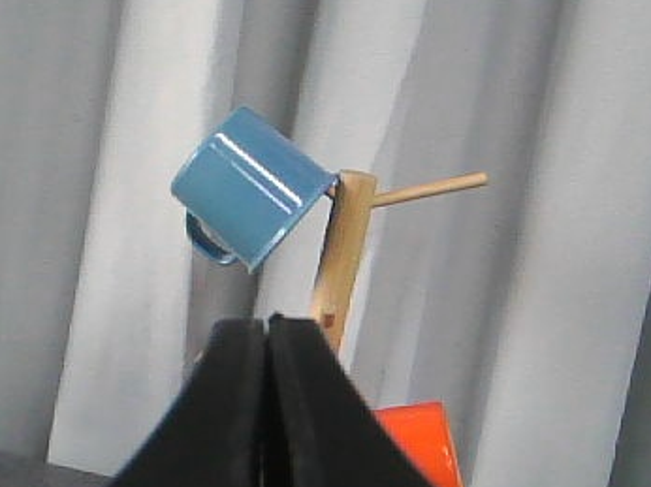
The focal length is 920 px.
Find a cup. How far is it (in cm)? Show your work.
Location: (245, 185)
Opposite edges: (197, 149), (288, 231)
Size in the image = √((288 - 197)² + (231 - 149)²) = 122 px
Actual size ≈ 6.7 cm
Distance = focal length · actual size / size in the image = 920 · 6.7 / 122 = 50.5 cm
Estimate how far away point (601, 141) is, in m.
0.616
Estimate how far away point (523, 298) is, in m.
0.650
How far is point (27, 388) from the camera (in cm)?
72.0
